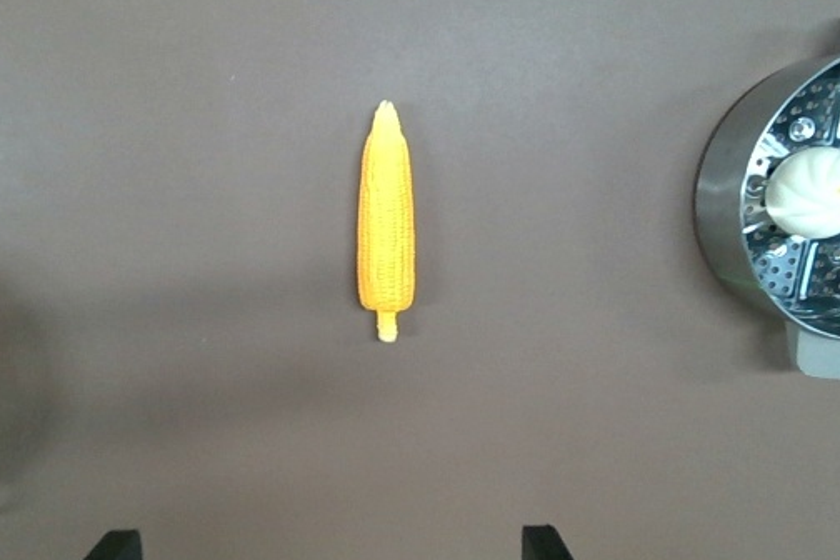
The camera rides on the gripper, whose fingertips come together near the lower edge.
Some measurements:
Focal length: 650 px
Operator: Along the approach direction, how far is the corn past the fingertips (centimeters)? Don't use digits.
Robot: Thirty-nine centimetres
Operator: Tell me the sideways offset of the corn relative to the end effector. I need it in centimeters. Don't use digits.
Robot: Two centimetres to the right
